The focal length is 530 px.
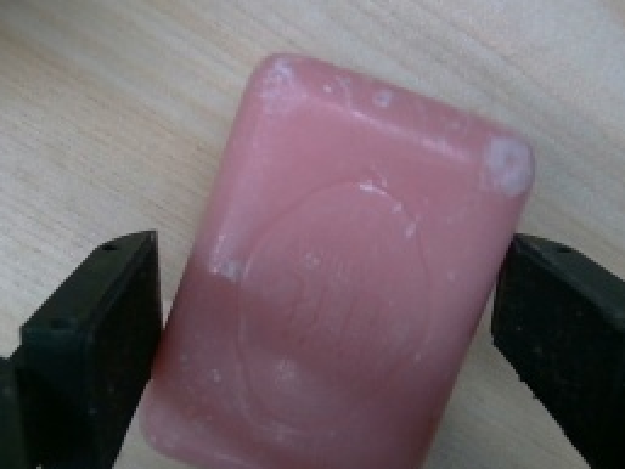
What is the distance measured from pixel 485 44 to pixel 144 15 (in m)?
0.073

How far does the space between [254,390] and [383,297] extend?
2.4 centimetres

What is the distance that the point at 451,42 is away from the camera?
0.375ft

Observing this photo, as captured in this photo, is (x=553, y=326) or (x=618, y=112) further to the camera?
(x=618, y=112)

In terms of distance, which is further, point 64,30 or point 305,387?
point 64,30

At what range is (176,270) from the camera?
117 millimetres

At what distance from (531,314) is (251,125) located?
5.3cm

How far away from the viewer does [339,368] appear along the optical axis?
3.13 inches

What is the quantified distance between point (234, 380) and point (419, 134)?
1.80 inches

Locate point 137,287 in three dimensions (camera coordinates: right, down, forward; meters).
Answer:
(-0.027, 0.008, 0.080)

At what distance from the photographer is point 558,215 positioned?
0.386 ft

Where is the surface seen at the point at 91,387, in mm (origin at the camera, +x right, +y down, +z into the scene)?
(-27, 19, 63)

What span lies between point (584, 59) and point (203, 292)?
94 millimetres

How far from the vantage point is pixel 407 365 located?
0.080m

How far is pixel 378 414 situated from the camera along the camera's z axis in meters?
0.080

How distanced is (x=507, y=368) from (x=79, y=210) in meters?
0.102

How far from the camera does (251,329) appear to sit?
0.261 feet

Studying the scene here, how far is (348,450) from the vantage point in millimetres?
81

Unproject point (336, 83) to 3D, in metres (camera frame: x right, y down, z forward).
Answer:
(0.003, -0.022, 0.078)

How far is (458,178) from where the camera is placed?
0.256 ft

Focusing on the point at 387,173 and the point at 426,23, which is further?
the point at 426,23
